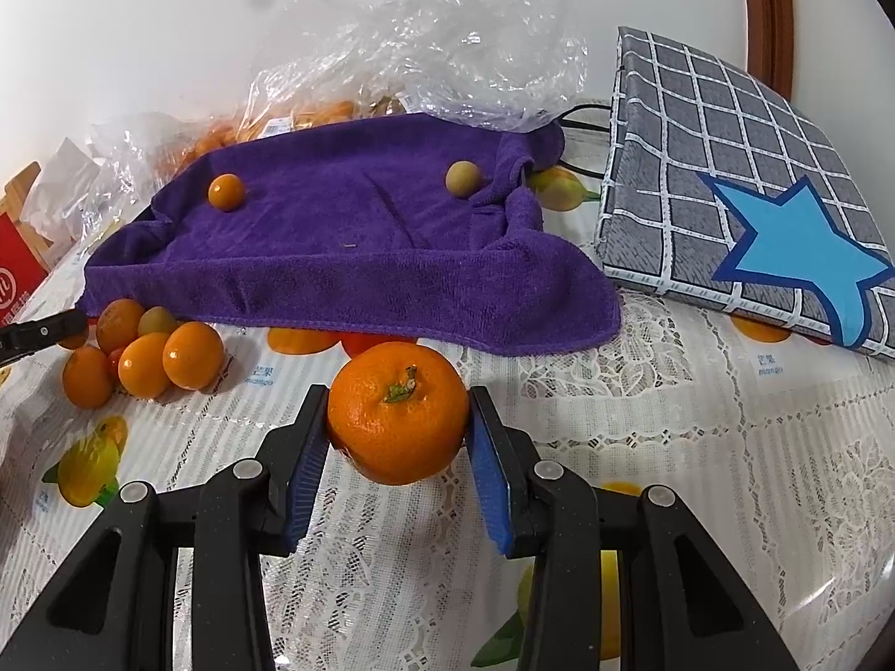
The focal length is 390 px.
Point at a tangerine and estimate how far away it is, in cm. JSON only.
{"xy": [398, 407], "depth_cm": 9.9}
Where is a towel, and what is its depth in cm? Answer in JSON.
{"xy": [350, 233], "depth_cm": 24.7}
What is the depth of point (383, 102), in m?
0.358
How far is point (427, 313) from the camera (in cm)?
17.1
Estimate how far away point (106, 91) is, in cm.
51.0
